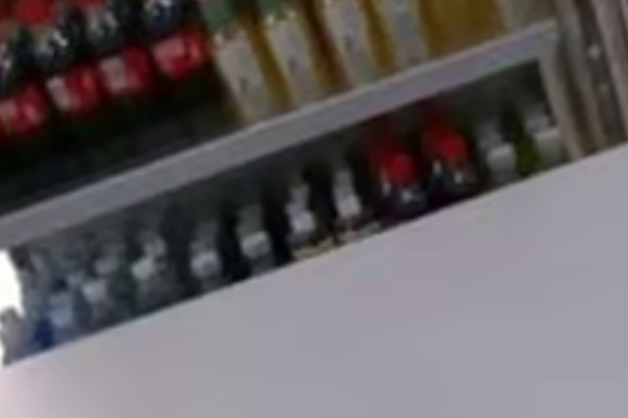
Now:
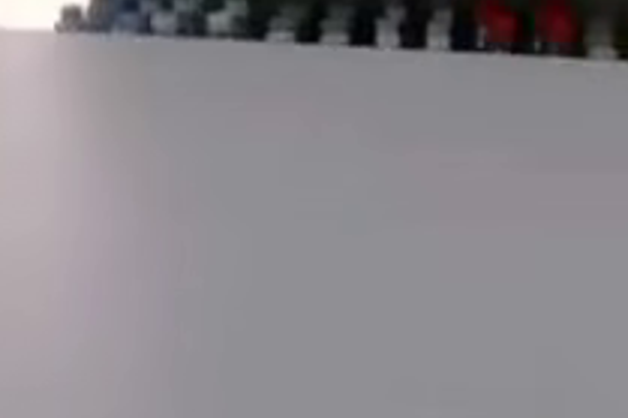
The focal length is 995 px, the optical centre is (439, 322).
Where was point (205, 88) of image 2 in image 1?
[152, 369]
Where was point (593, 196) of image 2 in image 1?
[536, 332]
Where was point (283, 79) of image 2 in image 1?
[219, 330]
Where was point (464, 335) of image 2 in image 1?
out of view
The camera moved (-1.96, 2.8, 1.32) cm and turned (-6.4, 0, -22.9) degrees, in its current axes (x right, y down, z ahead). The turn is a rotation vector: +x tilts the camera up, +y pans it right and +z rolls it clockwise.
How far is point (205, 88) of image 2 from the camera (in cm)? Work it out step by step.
In image 1: (152, 369)
Lens distortion: small
Corrected for the turn = (152, 369) rotated by (6.4, 0, 22.9) degrees = (176, 144)
Parallax in y = 144 − 88 = 56 px
Pixels from centre = 144 − 322 = -178 px
Depth = (focal length × move down − pixels from centre × move ahead) ÷ parallax = (995 × 2.8 − (-178) × 1.32) ÷ 56 = (2786 − (-234.96)) ÷ 56 = 3020.96 ÷ 56 = 53.9 cm
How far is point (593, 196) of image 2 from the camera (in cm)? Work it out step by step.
In image 1: (536, 332)
Lens distortion: small
Corrected for the turn = (536, 332) rotated by (6.4, 0, 22.9) degrees = (547, 261)
Parallax in y = 261 − 196 = 65 px
Pixels from centre = 261 − 322 = -61 px
Depth = (focal length × move down − pixels from centre × move ahead) ÷ parallax = (995 × 2.8 − (-61) × 1.32) ÷ 65 = (2786 − (-80.52)) ÷ 65 = 2866.52 ÷ 65 = 44.1 cm
